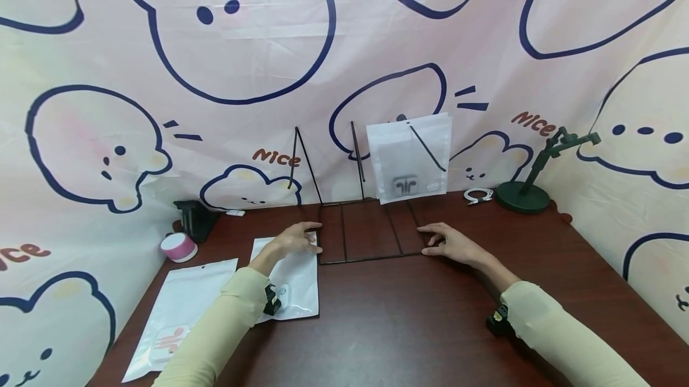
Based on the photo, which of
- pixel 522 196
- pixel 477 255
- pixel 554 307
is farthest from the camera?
pixel 522 196

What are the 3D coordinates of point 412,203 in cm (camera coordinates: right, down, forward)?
(17.6, 3.0, 73.2)

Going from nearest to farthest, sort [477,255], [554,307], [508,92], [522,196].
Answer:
[554,307] → [477,255] → [508,92] → [522,196]

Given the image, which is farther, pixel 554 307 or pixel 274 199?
pixel 274 199

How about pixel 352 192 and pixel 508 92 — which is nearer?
pixel 508 92

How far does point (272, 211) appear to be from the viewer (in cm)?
74.7

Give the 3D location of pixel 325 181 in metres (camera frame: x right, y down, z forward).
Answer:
(-0.068, -0.037, 0.683)

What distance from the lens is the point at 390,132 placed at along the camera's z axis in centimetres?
52.1

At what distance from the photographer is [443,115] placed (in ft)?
1.695

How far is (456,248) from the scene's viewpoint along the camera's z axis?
518 mm

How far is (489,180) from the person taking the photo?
2.367 feet

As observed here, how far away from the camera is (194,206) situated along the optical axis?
25.70 inches

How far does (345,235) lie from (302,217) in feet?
0.488

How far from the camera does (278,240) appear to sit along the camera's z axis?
508 millimetres

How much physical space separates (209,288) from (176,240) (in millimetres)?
152

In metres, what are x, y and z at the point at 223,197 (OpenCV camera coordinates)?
(-0.331, 0.009, 0.668)

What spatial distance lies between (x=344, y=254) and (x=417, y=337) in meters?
0.234

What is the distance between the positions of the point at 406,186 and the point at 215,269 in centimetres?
49.4

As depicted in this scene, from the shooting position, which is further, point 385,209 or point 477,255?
point 385,209

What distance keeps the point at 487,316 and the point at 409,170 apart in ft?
1.149

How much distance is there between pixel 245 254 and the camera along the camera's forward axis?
24.61 inches

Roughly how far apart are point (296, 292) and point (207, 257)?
0.853ft

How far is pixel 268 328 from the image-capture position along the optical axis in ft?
1.592
